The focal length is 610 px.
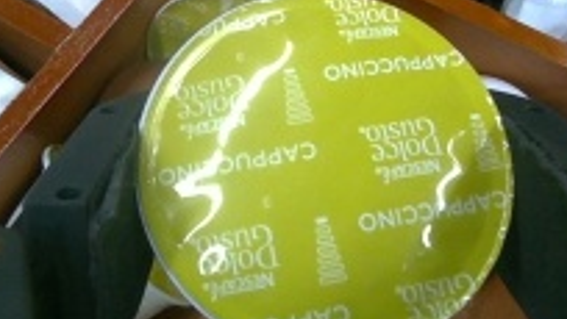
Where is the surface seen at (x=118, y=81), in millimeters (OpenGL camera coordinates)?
(-44, 21, -159)

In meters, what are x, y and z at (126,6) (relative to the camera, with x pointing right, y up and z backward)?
(-0.041, 0.040, -0.154)

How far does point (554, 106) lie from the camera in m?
0.171

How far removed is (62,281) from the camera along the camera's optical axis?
0.073 meters

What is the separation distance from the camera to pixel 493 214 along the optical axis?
0.287 feet

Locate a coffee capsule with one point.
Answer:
(323,173)

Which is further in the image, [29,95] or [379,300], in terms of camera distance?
[29,95]

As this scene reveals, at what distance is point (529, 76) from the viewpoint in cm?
16.6

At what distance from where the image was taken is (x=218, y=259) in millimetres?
84

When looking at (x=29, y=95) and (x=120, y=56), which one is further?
(x=120, y=56)

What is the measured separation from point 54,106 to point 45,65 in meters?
0.010

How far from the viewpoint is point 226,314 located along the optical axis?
83mm

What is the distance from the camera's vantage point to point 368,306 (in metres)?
0.084

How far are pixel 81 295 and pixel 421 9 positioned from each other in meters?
0.127

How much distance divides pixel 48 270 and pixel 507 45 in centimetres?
13.3

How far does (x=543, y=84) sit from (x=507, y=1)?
1.08 inches

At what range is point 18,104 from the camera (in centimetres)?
14.0
